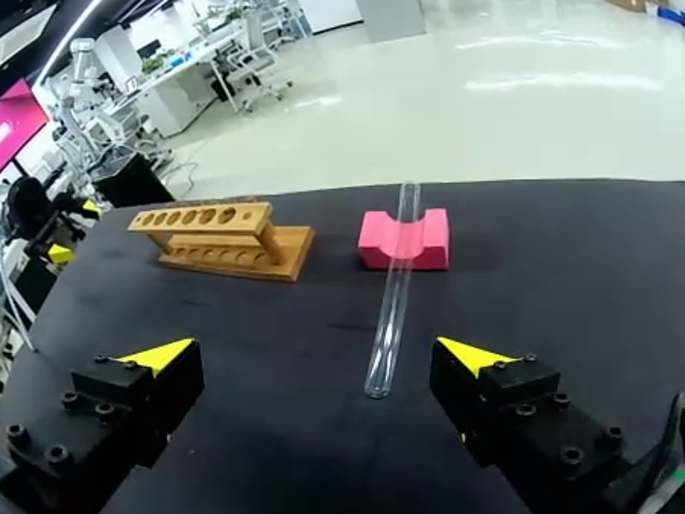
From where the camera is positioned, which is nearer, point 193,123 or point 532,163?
point 532,163

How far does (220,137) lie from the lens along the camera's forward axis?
2.71 m

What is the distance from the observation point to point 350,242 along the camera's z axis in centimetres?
34.5

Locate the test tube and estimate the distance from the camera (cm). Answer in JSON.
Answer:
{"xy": [391, 295], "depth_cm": 29.0}

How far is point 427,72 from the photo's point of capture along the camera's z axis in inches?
91.62

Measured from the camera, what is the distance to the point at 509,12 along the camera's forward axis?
2.80 m

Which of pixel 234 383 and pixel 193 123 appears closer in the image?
pixel 234 383

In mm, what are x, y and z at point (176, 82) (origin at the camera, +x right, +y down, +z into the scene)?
(-1994, -2080, 3089)

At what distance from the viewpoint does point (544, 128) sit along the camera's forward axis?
5.004 ft

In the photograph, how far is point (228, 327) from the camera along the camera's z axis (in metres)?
0.32

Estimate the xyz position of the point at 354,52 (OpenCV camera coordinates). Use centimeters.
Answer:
(16.9, -234.7, 316.9)

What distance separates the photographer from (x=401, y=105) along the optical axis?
2082mm

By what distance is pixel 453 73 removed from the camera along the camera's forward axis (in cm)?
218.4

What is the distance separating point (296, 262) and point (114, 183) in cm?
202.7

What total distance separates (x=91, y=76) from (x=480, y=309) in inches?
125.74

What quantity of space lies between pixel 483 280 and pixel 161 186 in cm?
220.2

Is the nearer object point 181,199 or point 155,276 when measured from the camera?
point 155,276

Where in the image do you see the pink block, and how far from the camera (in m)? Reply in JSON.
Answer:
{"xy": [404, 241], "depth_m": 0.293}

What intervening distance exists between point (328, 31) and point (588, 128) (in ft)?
14.06
